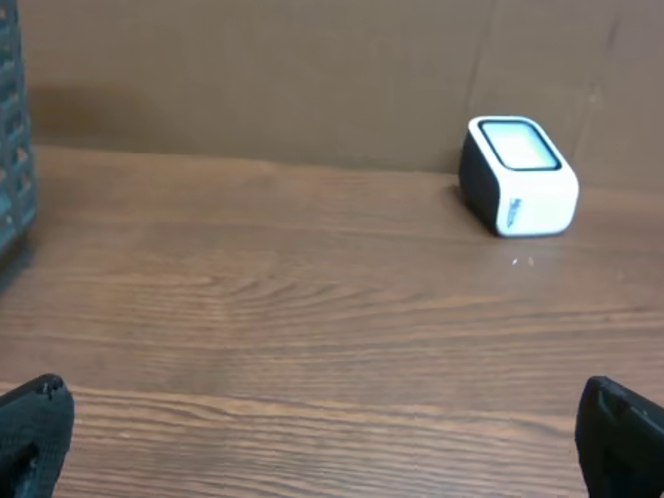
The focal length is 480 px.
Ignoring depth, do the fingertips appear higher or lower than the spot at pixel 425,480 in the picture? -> Higher
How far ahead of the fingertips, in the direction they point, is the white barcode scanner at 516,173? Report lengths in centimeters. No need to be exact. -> 38 centimeters
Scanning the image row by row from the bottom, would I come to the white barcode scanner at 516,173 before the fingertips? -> No
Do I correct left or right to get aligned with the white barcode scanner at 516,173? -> Right
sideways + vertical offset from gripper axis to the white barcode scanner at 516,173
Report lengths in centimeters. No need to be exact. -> 19 centimeters right and 8 centimeters down
